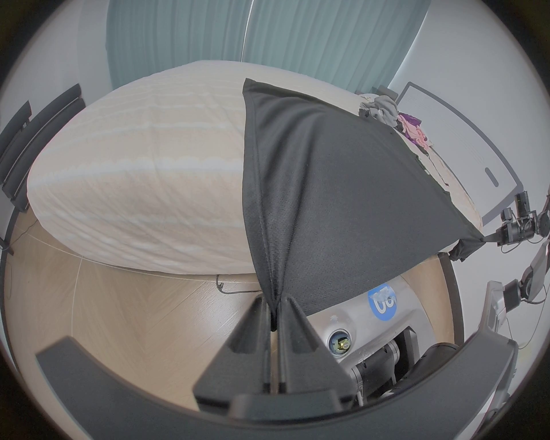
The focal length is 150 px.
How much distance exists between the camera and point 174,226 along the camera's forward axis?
17.9 centimetres

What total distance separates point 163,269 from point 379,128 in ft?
2.46

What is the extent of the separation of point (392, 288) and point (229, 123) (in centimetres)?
48.6

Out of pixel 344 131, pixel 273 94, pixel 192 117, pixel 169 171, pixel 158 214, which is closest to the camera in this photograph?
pixel 169 171

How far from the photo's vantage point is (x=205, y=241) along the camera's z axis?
21.4 cm

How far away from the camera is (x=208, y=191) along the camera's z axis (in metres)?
0.15

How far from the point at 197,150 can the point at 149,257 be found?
0.26 meters

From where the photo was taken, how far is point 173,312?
36.5cm

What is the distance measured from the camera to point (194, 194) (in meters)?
0.15

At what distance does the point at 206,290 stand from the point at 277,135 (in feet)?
1.57

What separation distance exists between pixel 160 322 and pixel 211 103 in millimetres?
600

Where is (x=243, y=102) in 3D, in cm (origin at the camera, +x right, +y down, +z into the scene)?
(-5.9, -22.4, 23.6)

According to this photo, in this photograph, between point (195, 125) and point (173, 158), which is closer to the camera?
point (173, 158)

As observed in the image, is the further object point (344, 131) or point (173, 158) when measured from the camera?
point (344, 131)

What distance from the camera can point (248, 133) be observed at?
0.18m

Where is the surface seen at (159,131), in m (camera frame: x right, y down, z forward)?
(-0.153, -0.118, 0.148)

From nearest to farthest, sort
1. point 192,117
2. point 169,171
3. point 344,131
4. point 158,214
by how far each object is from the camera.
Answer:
point 169,171
point 158,214
point 192,117
point 344,131

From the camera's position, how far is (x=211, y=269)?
311 millimetres

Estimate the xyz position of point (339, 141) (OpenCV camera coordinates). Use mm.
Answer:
(109, -133, 223)

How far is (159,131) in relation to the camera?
0.15 meters

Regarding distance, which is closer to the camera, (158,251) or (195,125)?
(195,125)

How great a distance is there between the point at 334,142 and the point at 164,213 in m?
0.27

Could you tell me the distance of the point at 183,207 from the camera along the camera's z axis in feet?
0.51
